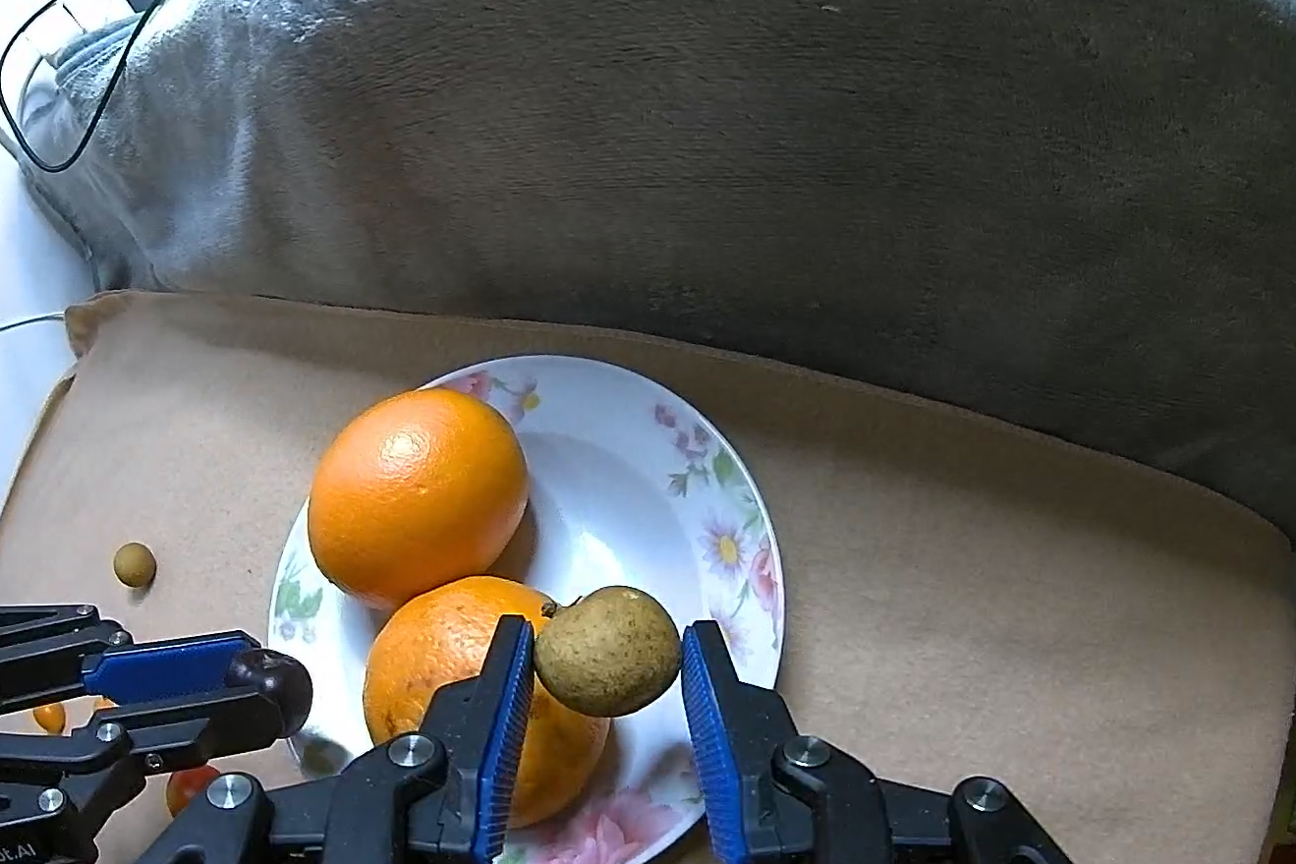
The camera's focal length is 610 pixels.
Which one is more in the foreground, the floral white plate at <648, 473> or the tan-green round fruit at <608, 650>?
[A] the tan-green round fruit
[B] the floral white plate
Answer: A
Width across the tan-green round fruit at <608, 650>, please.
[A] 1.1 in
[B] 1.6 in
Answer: A
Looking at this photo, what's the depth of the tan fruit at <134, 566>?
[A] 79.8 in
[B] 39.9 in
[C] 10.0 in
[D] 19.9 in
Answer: C
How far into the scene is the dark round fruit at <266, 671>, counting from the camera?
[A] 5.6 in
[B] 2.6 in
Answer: A
